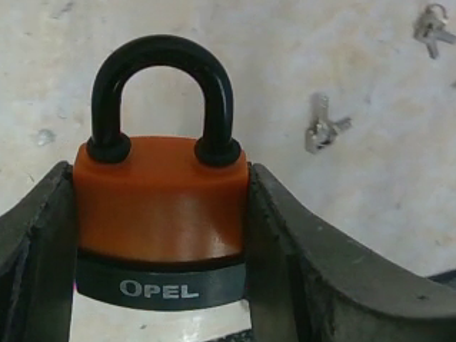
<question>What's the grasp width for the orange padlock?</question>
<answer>4.1 cm</answer>
